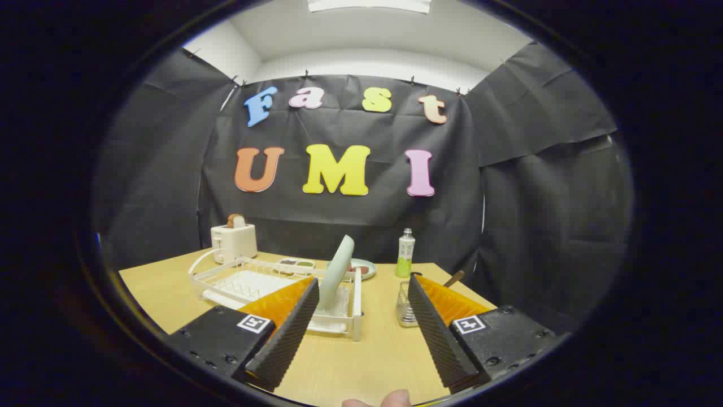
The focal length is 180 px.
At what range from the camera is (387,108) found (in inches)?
37.82

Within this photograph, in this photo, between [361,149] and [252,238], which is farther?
[361,149]

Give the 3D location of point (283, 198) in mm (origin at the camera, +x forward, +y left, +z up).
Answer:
(892, 441, 61)

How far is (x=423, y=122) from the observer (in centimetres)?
97.9

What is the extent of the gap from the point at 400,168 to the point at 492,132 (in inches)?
26.33

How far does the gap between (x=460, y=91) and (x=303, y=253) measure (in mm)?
1742

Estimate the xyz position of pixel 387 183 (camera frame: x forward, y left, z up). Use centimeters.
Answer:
(94.9, -10.8, 14.6)

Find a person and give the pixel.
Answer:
(390, 399)

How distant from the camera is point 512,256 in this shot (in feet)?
2.221

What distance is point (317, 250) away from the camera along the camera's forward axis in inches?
35.43

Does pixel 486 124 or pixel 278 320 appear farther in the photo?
pixel 486 124

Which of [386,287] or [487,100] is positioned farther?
[487,100]

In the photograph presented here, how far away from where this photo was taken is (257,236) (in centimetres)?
86.8

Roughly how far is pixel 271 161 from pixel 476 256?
4.535 feet

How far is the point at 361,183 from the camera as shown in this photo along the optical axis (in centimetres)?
93.7

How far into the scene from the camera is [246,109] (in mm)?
861

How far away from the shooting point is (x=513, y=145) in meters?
0.681

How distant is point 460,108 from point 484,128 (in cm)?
25.9
